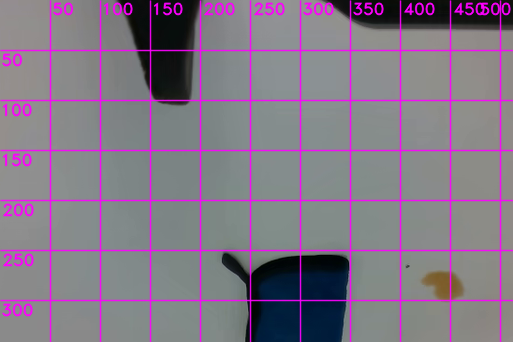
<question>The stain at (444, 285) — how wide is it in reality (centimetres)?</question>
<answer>Best guess: 3.3 cm.</answer>
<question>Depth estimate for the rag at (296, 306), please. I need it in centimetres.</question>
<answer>Maybe 60.2 cm.</answer>
